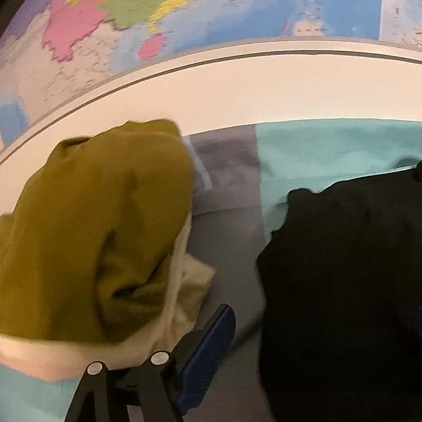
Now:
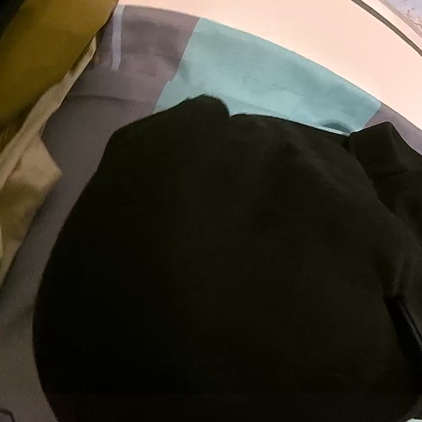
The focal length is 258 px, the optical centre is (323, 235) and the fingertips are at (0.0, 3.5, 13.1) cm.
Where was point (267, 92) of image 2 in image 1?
[335, 161]
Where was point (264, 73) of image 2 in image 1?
[325, 147]
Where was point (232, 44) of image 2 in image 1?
[291, 134]
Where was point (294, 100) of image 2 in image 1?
[360, 156]
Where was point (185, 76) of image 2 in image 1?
[270, 174]
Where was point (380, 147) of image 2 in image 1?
out of view
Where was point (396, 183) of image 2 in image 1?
out of view
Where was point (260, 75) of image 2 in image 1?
[323, 150]
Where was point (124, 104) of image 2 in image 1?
[236, 212]
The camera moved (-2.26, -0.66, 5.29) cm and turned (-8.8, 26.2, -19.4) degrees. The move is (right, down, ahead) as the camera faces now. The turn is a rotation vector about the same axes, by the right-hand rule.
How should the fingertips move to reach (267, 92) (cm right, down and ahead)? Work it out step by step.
In image 1: (335, 161)
Lens distortion: too large to triangulate
Depth ≈ 24.9 cm
Right of the camera ≈ -6.2 cm
Down from the camera ≈ -15.8 cm
From the fingertips = (right, down, depth) - fingertips = (-6.2, -15.8, 24.9) - (0.0, 3.5, 13.1) = (-6.2, -19.3, 11.8) cm
If I closed now, would that point be between the fingertips? no
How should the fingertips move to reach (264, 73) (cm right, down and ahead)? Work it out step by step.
In image 1: (325, 147)
Lens distortion: too large to triangulate
Depth ≈ 23.3 cm
Right of the camera ≈ -6.4 cm
Down from the camera ≈ -17.6 cm
From the fingertips = (right, down, depth) - fingertips = (-6.4, -17.6, 23.3) - (0.0, 3.5, 13.1) = (-6.4, -21.1, 10.2) cm
If I closed now, would that point be between the fingertips? no
